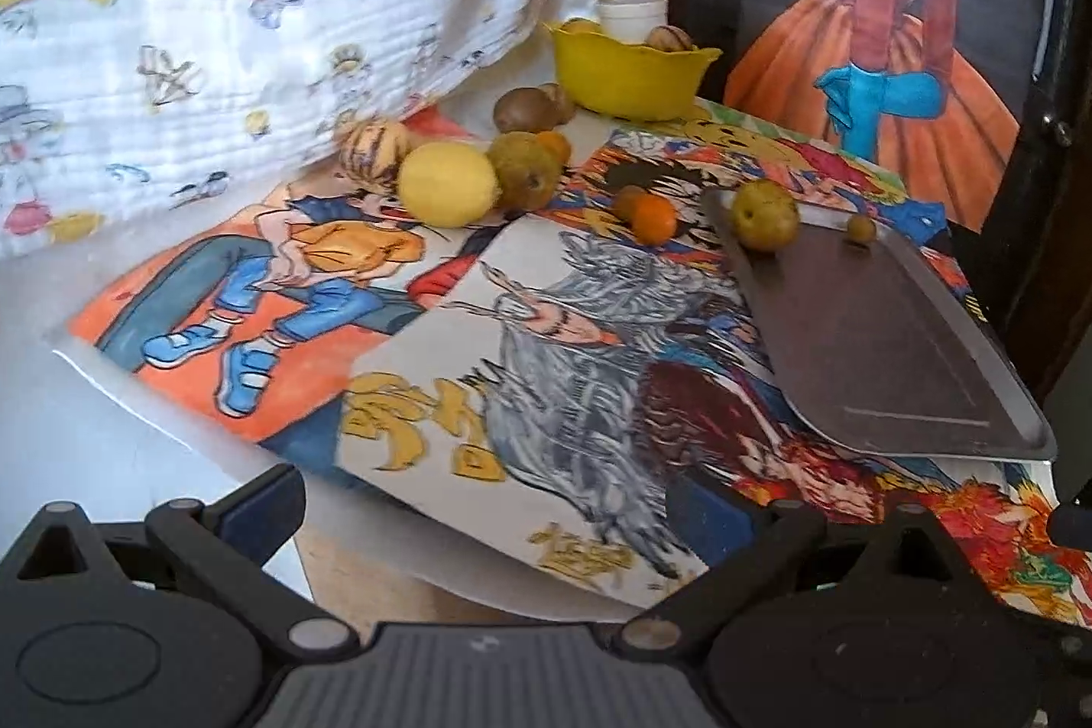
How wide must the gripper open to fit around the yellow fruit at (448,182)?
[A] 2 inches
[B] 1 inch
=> A
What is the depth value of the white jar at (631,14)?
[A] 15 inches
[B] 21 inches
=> B
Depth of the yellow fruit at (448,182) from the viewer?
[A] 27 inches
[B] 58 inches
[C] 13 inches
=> C
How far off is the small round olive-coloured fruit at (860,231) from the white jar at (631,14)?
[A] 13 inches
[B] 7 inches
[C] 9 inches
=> A
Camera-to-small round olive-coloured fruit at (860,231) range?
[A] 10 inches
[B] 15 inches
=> B
